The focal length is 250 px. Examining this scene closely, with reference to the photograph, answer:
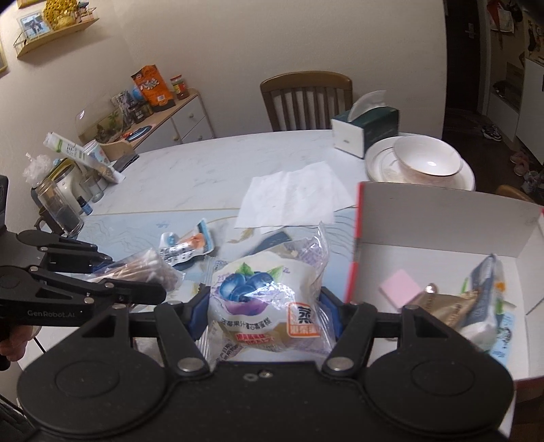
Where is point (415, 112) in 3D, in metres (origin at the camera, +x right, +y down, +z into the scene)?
(0.757, -0.612, 1.022)

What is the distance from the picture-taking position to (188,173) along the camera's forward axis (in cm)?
61.3

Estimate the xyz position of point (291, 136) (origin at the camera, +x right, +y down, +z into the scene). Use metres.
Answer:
(0.064, -0.247, 0.621)

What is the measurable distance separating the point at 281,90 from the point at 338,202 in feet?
3.119

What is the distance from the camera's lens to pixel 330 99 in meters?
1.072

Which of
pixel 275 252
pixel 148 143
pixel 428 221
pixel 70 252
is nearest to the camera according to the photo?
pixel 275 252

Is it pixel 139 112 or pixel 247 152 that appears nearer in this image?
pixel 247 152

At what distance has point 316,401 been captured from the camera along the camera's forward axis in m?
0.043

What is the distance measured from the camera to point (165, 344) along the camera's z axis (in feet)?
0.206

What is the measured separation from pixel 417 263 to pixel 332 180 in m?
0.227

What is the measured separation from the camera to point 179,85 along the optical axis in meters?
1.132

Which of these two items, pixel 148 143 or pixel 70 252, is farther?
pixel 148 143

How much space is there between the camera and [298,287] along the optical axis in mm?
114

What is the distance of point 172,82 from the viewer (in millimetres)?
1107

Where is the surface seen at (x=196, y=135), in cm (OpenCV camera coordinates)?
(-37.0, -51.2, 123.8)

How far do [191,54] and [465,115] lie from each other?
9.157ft

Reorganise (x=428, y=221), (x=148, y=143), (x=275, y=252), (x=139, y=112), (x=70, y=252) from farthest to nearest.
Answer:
(x=139, y=112)
(x=148, y=143)
(x=428, y=221)
(x=70, y=252)
(x=275, y=252)

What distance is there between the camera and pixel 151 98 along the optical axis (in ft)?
3.530

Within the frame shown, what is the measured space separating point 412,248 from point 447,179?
0.115m

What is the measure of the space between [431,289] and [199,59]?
4.520ft

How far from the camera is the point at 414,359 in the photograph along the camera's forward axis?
51 mm

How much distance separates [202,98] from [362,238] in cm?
127.9

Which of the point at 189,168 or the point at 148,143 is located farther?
the point at 148,143
